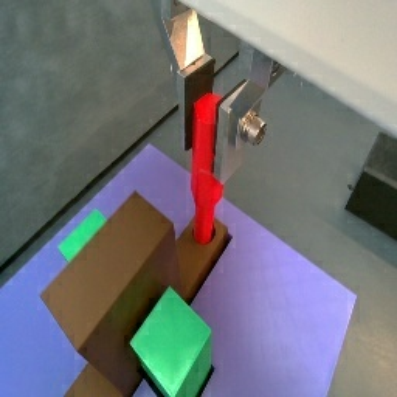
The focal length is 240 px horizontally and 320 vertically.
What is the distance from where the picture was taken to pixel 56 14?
0.314 metres

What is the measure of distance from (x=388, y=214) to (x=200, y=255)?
21.3 centimetres

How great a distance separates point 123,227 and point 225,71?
1.338 feet

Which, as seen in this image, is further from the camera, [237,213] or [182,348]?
[237,213]

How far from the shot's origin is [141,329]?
0.408ft

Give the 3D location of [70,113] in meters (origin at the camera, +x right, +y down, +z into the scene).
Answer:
(-0.162, -0.085, 0.316)

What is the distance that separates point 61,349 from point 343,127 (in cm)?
41.2

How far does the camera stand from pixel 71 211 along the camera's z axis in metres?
0.311

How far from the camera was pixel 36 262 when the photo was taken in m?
0.211

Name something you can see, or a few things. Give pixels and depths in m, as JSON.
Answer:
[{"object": "green block", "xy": [171, 346], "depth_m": 0.120}, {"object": "brown block", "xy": [112, 281], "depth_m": 0.112}]

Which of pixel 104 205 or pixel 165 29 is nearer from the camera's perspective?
pixel 165 29

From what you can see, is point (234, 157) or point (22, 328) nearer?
point (234, 157)

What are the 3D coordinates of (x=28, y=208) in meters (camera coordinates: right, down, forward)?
(-0.197, 0.007, 0.287)

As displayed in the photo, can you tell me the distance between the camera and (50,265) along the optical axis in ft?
0.684

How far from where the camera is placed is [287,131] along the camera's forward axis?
370 mm

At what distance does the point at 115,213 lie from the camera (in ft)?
0.428

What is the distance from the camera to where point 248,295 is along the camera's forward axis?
7.37 inches

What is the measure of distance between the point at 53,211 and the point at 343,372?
13.06 inches
